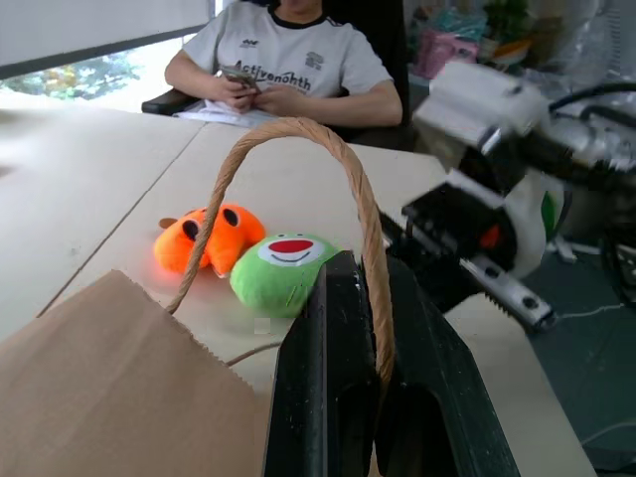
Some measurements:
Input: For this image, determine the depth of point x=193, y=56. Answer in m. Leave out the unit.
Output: 1.025
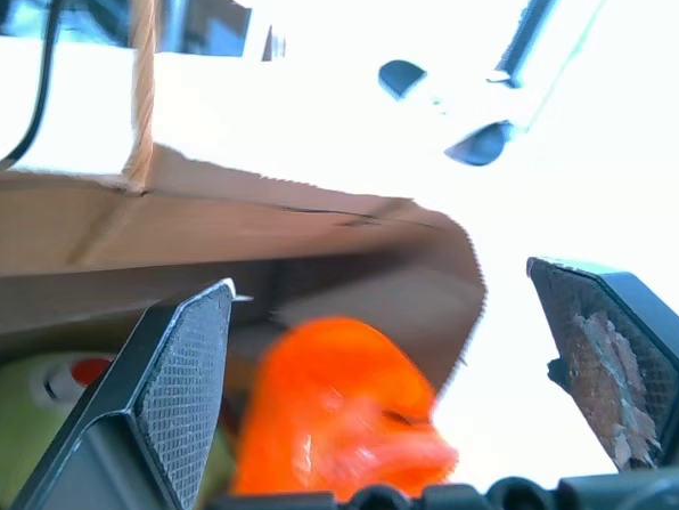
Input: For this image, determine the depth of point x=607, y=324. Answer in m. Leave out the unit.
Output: 0.073
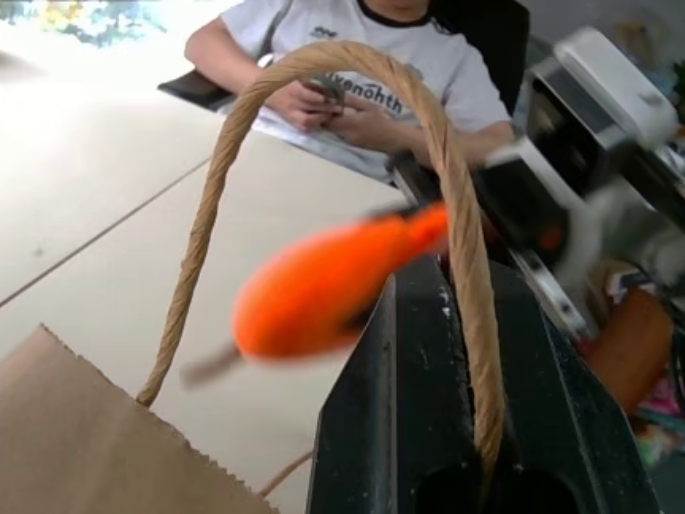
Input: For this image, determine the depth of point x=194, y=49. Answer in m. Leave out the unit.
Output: 1.118
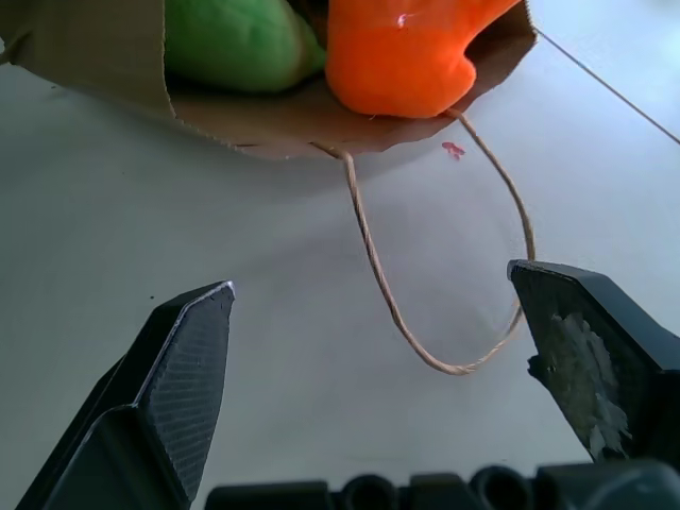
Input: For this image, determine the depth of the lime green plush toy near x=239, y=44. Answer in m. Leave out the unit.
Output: 0.160
